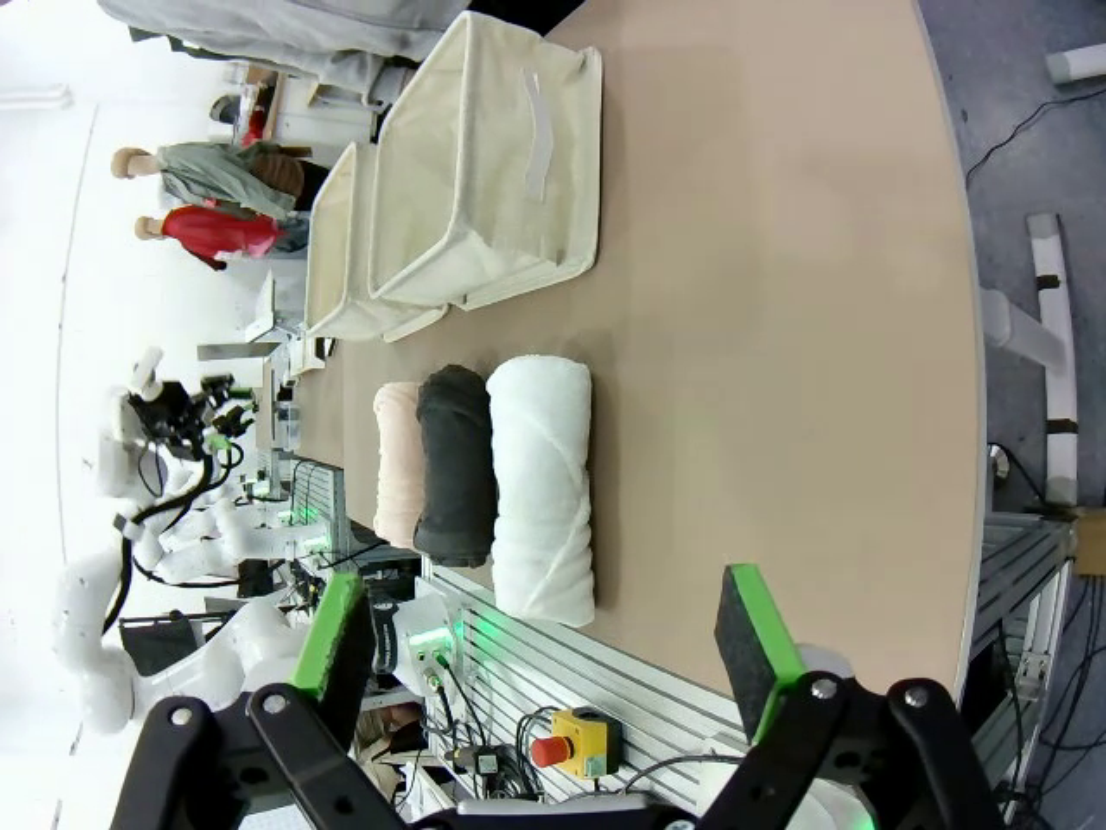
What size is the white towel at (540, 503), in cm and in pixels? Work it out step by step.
Actual span ≈ 20.6 cm
Edge pixels: (538, 356), (542, 619)
Apparent span = √((542 − 538)² + (619 − 356)²) = 263 px
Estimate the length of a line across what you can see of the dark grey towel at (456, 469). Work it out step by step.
Actual span ≈ 20.8 cm
Edge pixels: (455, 566), (458, 367)
Apparent span = √((458 − 455)² + (566 − 367)²) = 199 px
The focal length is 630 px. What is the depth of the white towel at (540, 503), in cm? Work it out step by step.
Distance from the camera = focal length × actual span / apparent span = 630 × 20.6 / 263 = 49.3 cm
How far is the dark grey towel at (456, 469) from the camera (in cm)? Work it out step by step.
Distance from the camera = focal length × actual span / apparent span = 630 × 20.8 / 199 = 65.8 cm
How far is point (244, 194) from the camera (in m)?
2.45
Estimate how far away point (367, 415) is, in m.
1.10
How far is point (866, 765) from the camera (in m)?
0.10
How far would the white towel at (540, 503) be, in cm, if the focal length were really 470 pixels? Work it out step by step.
Distance from the camera = focal length × actual span / apparent span = 470 × 20.6 / 263 = 36.8 cm
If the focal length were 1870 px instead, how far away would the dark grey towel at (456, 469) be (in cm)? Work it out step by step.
Distance from the camera = focal length × actual span / apparent span = 1870 × 20.8 / 199 = 195.5 cm
